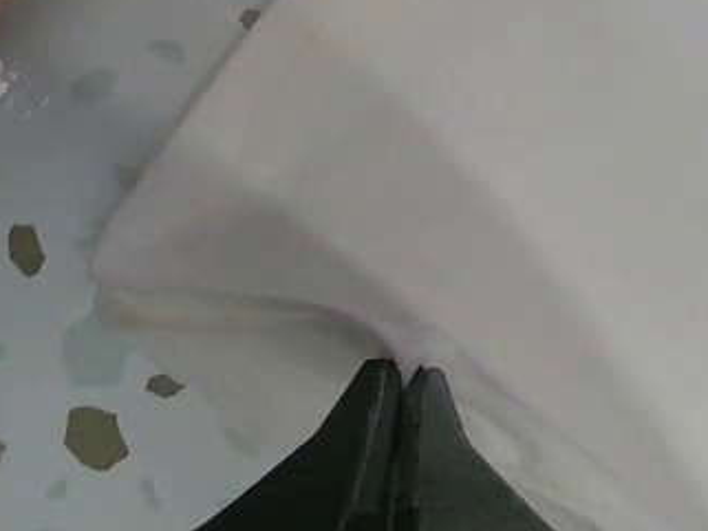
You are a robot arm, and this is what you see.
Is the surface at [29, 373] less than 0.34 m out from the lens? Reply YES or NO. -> YES
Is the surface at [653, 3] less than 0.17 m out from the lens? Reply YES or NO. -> NO
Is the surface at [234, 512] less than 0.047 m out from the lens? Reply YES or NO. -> NO
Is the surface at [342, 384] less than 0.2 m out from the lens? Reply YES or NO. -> NO
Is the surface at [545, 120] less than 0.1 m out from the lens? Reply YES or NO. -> NO
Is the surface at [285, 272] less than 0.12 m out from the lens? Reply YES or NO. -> NO
